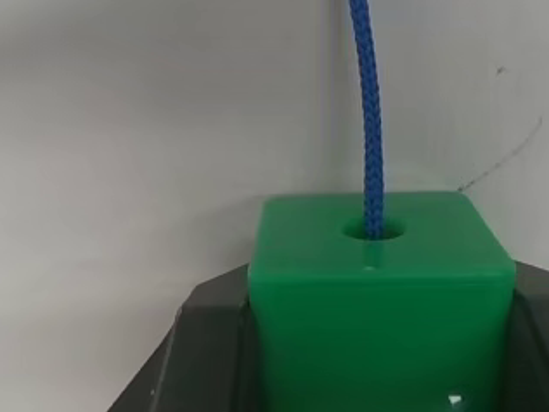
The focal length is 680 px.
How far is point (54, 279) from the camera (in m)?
0.109
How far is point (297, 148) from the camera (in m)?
0.098
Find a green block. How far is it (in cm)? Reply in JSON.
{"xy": [381, 331], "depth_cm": 7.5}
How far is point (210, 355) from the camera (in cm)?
6.7
